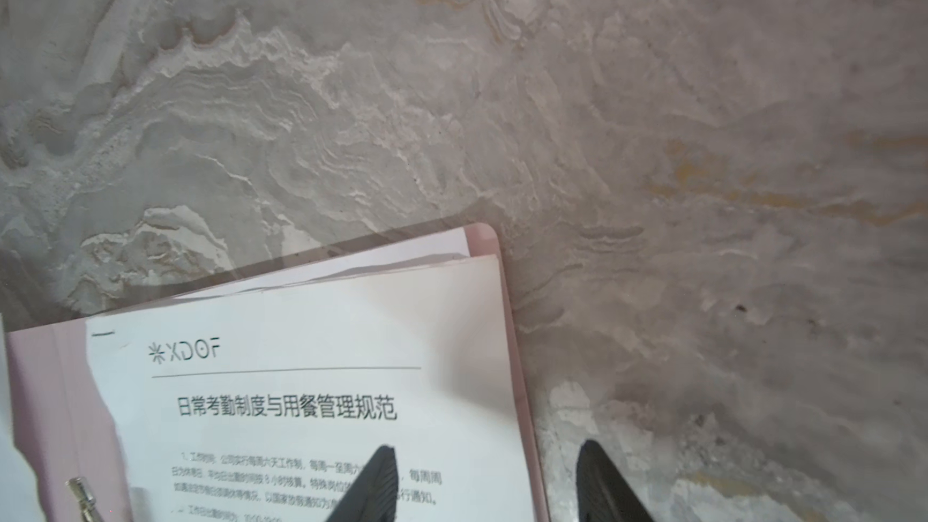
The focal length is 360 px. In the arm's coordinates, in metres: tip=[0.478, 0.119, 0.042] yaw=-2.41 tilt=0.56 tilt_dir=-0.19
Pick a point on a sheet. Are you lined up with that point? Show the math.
Sheet: pixel (259, 390)
Going straight down, the gripper lands at: (503, 421)
Gap right in the picture: about -0.103 m
Gap up in the picture: about -0.001 m
Picture right, in the arm's axes = (cos(yaw), sin(yaw)) = (cos(-2.41), sin(-2.41)) = (-0.744, -0.668)
Picture up, in the arm's axes = (-sin(yaw), cos(yaw)) = (0.668, -0.744)
Move = gap right * picture right + gap up * picture up = -0.103 * (-0.744, -0.668) + (-0.001) * (0.668, -0.744) = (0.076, 0.070) m
Target = tip + move = (0.478, 0.119) + (0.076, 0.070) = (0.554, 0.189) m
Length of the move = sqrt(0.076^2 + 0.070^2) = 0.103 m
Lined up (within 0.02 m)? 0.103 >= 0.02, so no
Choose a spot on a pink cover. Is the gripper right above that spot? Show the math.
Pink cover: pixel (66, 439)
Going straight down, the gripper lands at: (503, 421)
Gap right in the picture: about -0.257 m
Gap up in the picture: about -0.048 m
Picture right, in the arm's axes = (cos(yaw), sin(yaw)) = (cos(-2.41), sin(-2.41)) = (-0.744, -0.668)
Picture up, in the arm's axes = (-sin(yaw), cos(yaw)) = (0.668, -0.744)
Move = gap right * picture right + gap up * picture up = -0.257 * (-0.744, -0.668) + (-0.048) * (0.668, -0.744) = (0.159, 0.207) m
Target = tip + move = (0.478, 0.119) + (0.159, 0.207) = (0.637, 0.326) m
Length of the move = sqrt(0.159^2 + 0.207^2) = 0.261 m
Lined up (within 0.02 m)? 0.261 >= 0.02, so no
